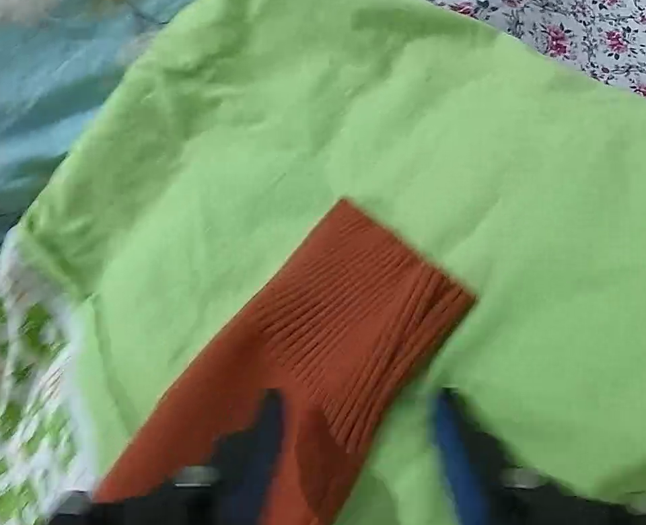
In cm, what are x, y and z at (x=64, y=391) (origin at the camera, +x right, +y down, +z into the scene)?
(-17.6, 8.2, 23.1)

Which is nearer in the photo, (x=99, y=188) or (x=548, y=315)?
(x=548, y=315)

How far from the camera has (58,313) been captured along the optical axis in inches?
9.85

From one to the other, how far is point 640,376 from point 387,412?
0.08 meters

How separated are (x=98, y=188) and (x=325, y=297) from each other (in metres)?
0.19

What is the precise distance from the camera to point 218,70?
229mm

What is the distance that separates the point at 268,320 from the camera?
153 mm

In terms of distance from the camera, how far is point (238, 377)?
146 millimetres

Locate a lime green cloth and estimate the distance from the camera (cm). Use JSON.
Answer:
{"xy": [597, 254], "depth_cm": 11.1}

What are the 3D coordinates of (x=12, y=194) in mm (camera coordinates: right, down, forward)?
(-237, -57, 248)

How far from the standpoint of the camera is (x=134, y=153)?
24.1 centimetres

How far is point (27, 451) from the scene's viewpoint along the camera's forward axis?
22.7 cm

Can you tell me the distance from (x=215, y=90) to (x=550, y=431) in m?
0.24

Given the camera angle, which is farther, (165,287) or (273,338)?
(165,287)

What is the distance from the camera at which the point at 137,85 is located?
24.1cm

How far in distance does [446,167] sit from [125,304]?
0.633 ft

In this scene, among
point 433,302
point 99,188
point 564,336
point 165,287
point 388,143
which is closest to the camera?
point 564,336

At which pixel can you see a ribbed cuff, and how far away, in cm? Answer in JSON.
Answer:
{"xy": [355, 308], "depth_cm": 14.5}

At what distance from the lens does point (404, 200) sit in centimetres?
16.7
